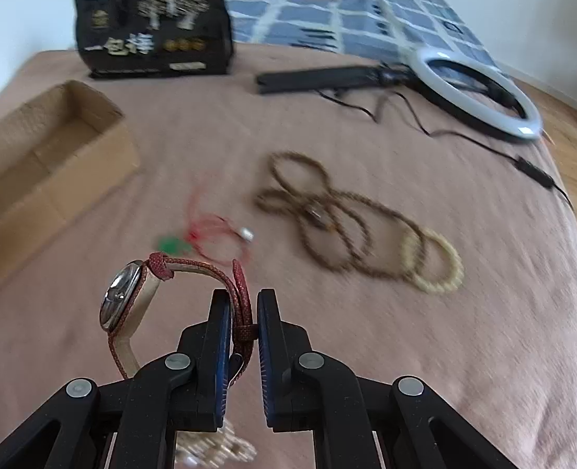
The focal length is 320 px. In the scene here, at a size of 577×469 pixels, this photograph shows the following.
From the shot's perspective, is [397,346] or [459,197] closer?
[397,346]

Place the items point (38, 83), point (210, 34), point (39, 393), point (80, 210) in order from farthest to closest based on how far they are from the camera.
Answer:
point (38, 83) > point (210, 34) > point (80, 210) > point (39, 393)

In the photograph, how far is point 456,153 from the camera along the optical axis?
33.8 centimetres

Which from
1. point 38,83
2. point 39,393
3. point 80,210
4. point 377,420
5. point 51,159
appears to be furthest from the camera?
point 38,83

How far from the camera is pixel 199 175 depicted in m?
0.292

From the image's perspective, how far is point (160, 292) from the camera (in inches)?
8.84

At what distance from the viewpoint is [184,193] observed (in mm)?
279

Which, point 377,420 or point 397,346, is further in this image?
point 397,346

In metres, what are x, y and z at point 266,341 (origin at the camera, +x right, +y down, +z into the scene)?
(-0.006, 0.031, 0.090)

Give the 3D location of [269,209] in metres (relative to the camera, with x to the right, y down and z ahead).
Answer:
(-0.016, -0.021, 0.272)

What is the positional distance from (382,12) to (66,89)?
746 millimetres

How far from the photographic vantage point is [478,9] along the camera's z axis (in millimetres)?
1027

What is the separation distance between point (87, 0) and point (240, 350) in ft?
1.602

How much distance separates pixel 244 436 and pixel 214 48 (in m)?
0.422

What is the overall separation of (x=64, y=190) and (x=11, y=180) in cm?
14.4

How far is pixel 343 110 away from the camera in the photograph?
36.4 centimetres

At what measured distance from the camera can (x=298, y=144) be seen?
0.324 m

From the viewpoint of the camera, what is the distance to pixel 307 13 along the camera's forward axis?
0.608 metres

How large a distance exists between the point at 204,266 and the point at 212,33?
0.362 metres

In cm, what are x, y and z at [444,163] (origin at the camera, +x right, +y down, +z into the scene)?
(17.8, -7.6, 32.6)

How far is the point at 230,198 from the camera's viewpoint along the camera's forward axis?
0.914 ft

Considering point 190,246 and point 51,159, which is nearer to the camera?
point 190,246

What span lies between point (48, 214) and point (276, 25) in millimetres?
553
